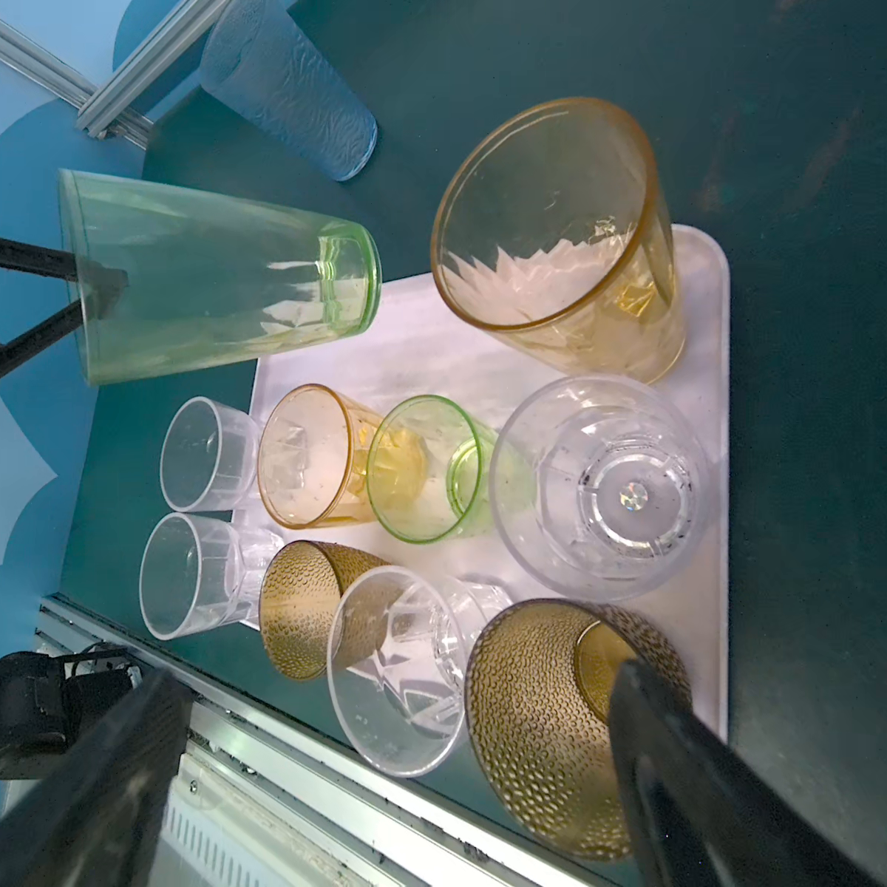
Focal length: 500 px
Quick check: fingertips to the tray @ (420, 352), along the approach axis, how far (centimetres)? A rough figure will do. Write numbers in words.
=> twenty-nine centimetres
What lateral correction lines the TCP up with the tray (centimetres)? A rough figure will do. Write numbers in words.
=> three centimetres right
